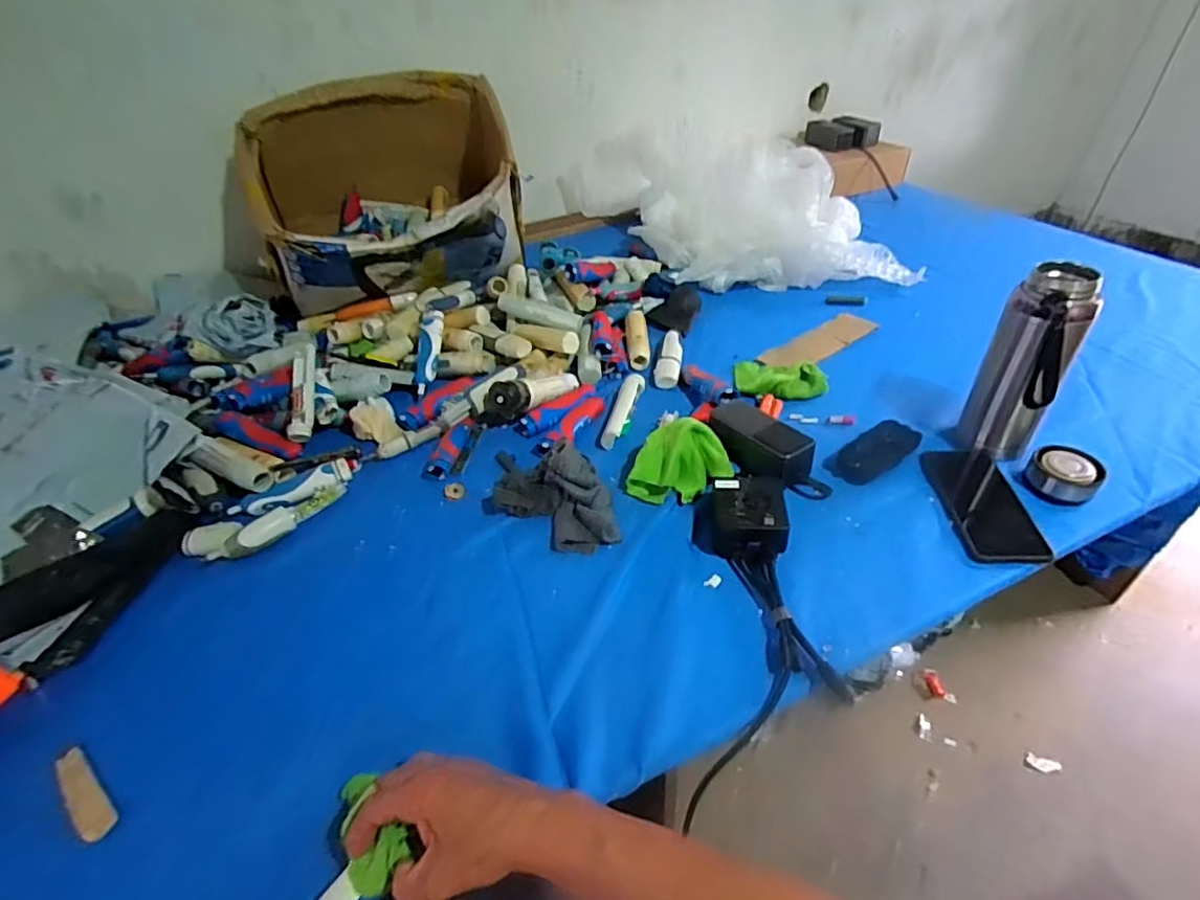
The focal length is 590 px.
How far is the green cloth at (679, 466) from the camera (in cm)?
68.6
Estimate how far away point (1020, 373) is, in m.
0.606
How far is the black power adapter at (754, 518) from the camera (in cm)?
61.9
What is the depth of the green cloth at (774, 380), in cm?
82.7
